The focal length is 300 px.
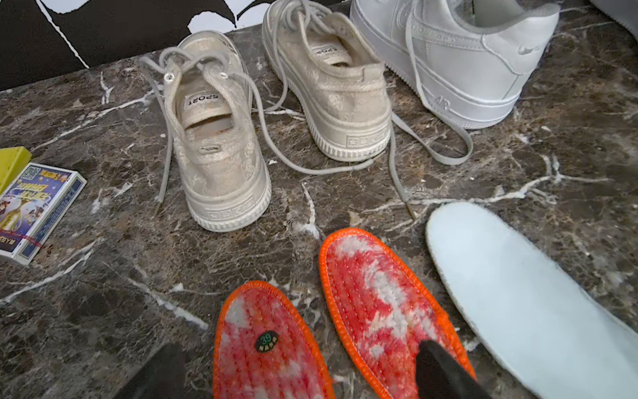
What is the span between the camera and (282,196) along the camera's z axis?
11.45 inches

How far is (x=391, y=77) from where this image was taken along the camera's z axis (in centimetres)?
38.0

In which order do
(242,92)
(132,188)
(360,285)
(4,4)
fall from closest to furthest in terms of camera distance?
1. (360,285)
2. (242,92)
3. (132,188)
4. (4,4)

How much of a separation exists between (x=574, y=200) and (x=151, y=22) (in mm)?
536

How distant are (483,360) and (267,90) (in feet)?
1.071

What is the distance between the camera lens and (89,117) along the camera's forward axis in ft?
1.138

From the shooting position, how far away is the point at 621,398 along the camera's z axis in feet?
0.656

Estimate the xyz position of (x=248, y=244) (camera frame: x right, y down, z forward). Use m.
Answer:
(-0.063, 0.036, 0.265)

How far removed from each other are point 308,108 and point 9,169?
0.319 m

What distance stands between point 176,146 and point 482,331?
25.8 cm

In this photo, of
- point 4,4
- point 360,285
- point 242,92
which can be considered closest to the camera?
point 360,285

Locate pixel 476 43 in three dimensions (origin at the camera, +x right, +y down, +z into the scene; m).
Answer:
(0.139, -0.130, 0.275)

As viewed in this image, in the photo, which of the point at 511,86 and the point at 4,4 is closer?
the point at 511,86

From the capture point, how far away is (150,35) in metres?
0.415

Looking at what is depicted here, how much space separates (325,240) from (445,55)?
0.207m

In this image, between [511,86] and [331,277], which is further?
[511,86]

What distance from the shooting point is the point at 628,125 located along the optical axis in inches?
13.27

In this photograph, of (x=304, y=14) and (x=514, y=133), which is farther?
(x=514, y=133)

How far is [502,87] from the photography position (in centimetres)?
28.8

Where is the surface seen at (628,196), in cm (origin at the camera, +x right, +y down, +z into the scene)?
(27.4, -0.3, 29.3)

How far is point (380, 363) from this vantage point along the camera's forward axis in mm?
210

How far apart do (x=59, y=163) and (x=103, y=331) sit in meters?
0.197

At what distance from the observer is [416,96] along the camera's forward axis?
0.362m
